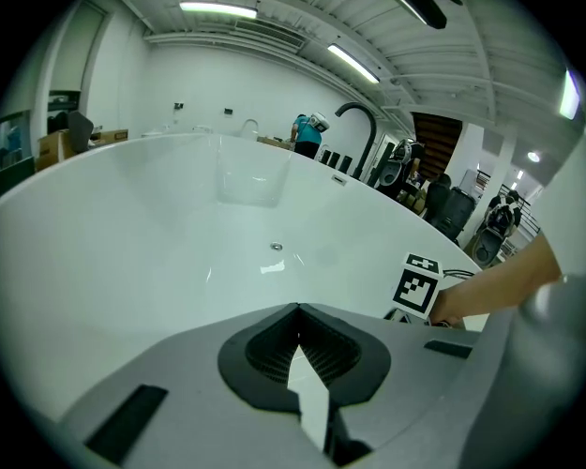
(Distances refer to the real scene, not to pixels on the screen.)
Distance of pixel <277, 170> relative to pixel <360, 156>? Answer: 399.4 centimeters
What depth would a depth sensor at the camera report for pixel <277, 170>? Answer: 109.0 centimeters
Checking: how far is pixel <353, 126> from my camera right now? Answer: 321.7 centimeters
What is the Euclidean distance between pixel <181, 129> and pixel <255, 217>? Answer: 321.1 centimeters
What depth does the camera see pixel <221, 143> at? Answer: 88.0 centimeters
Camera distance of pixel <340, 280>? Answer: 51.3 centimeters
